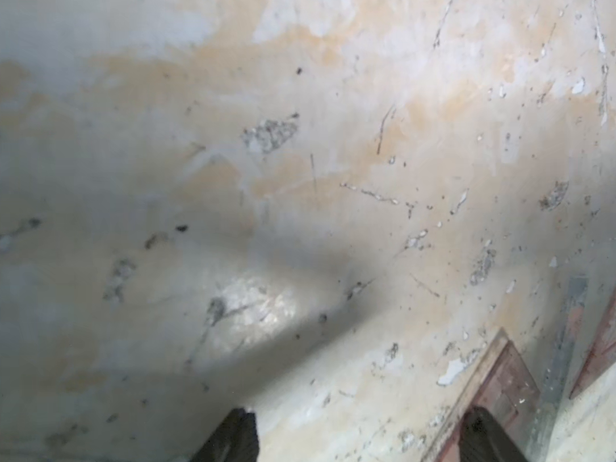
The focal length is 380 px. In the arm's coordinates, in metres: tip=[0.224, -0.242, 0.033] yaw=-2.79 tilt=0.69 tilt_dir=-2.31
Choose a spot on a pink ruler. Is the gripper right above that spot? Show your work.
Pink ruler: at (503, 386)
Spot straight below the gripper: (317, 379)
Offset right in the image ~ 0.098 m
Offset up in the image ~ -0.041 m
Image right, in the arm's axes = (cos(yaw), sin(yaw)) = (cos(-2.79), sin(-2.79)) = (-0.939, -0.344)
Image up, in the arm's axes = (-sin(yaw), cos(yaw)) = (0.344, -0.939)
Move = offset right * image right + offset up * image up = 0.098 * (-0.939, -0.344) + (-0.041) * (0.344, -0.939) = (-0.106, 0.005) m
Goal = tip + move = (0.224, -0.242) + (-0.106, 0.005) = (0.118, -0.237) m
Length of the move = sqrt((-0.106)**2 + 0.005**2) = 0.106 m
Lined up (within 0.02 m)? 0.106 >= 0.02, so no
